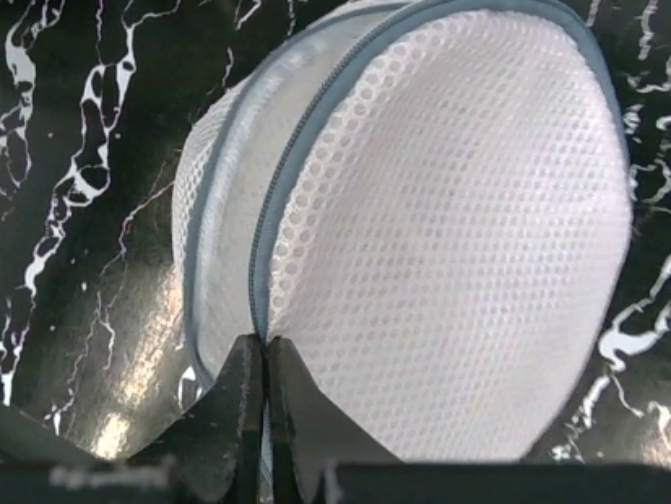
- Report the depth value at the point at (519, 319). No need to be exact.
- 9 in
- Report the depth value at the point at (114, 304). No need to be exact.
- 13 in
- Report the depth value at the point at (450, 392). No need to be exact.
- 8 in
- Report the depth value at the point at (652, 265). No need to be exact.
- 12 in
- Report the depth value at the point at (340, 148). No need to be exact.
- 6 in
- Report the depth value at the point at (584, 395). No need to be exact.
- 12 in
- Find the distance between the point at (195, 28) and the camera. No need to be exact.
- 13 in
